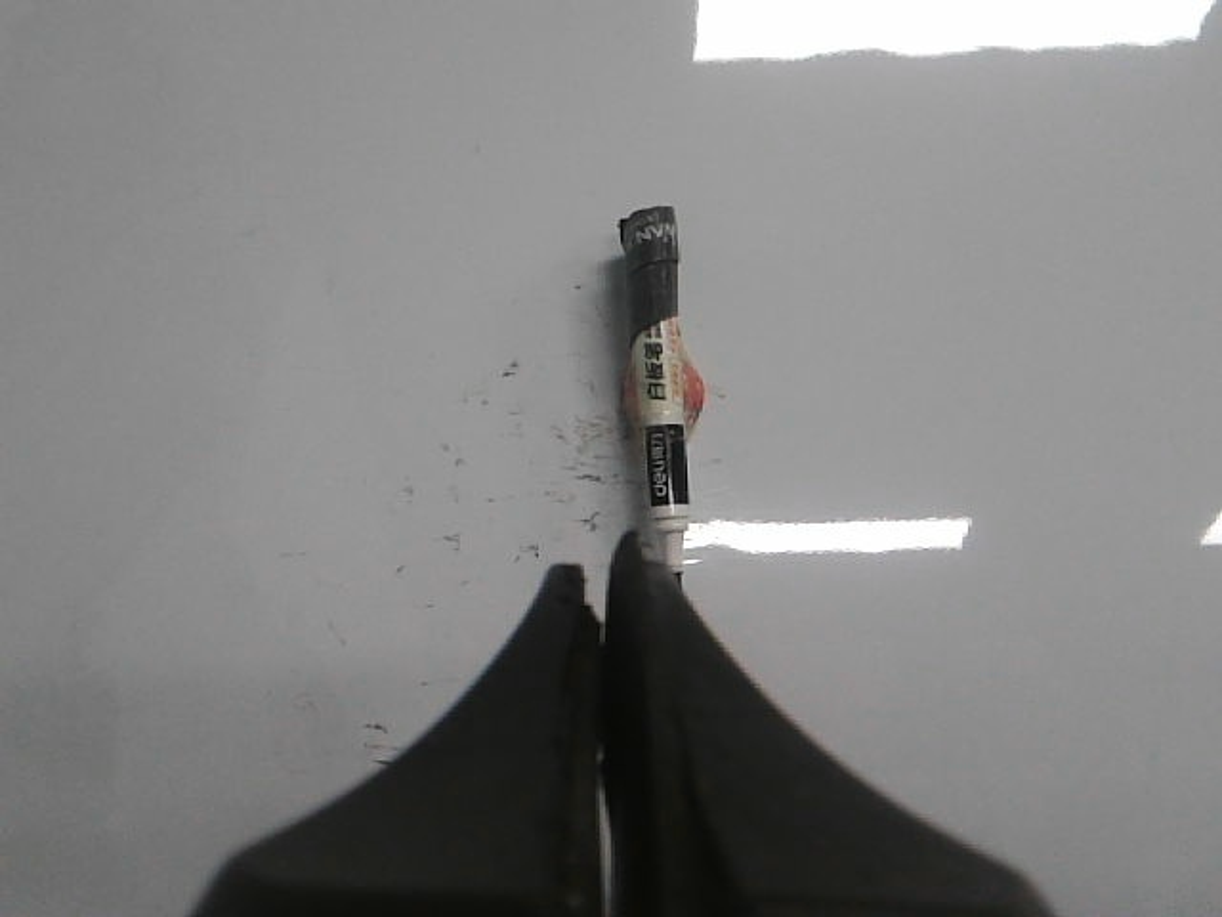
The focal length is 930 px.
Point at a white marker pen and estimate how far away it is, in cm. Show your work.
Position in the image: (663, 386)
Edge pixels: (624, 393), (703, 391)
Apparent size = √((703 - 624)² + (393 - 391)²) = 79 px
Actual size ≈ 2.9 cm
Distance = focal length × actual size / apparent size = 930 × 2.9 / 79 = 34.1 cm
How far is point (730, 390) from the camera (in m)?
0.352
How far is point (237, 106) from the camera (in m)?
0.367
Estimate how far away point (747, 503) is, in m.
0.345
